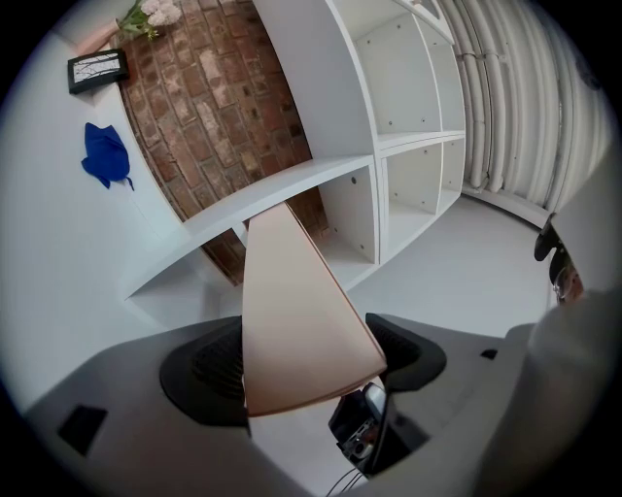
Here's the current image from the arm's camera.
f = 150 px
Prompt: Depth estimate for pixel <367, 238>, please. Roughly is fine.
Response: I'd estimate 13 inches.

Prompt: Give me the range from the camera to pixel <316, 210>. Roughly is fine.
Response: I'd say 21 inches.

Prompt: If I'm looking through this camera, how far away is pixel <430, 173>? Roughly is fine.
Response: It's about 14 inches away.

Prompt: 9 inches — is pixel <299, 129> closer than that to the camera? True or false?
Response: False

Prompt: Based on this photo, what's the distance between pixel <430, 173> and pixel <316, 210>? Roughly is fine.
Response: Somewhere around 16 inches.

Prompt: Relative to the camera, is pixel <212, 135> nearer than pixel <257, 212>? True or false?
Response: False

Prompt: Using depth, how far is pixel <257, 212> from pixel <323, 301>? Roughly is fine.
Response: They're about 6 inches apart.

